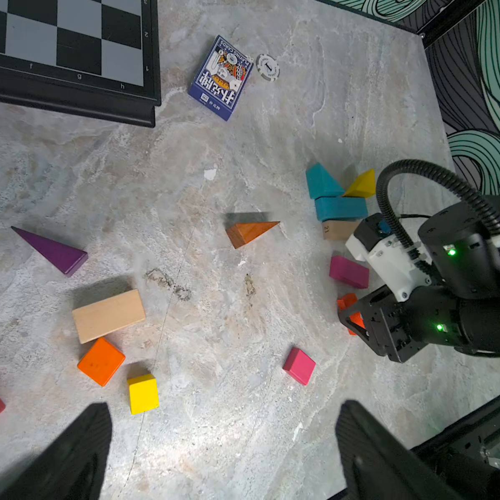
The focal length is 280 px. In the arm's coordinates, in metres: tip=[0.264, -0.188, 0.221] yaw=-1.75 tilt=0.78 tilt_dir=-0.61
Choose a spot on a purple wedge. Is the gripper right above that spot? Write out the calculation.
Purple wedge: pixel (52, 252)
Spot straight below the gripper: (142, 352)
Gap right in the picture ≈ -0.086 m
Gap up in the picture ≈ 0.084 m
Picture right, in the arm's axes = (cos(yaw), sin(yaw)) = (cos(-1.75), sin(-1.75)) = (-0.178, -0.984)
Picture up, in the arm's axes = (-sin(yaw), cos(yaw)) = (0.984, -0.178)
Move = gap right * picture right + gap up * picture up = -0.086 * (-0.178, -0.984) + 0.084 * (0.984, -0.178) = (0.098, 0.070) m
New position = tip + move = (0.264, -0.188) + (0.098, 0.070) = (0.362, -0.118) m
Length of the move = sqrt(0.098^2 + 0.070^2) = 0.120 m
Lined up (within 0.02 m)? 0.120 >= 0.02, so no
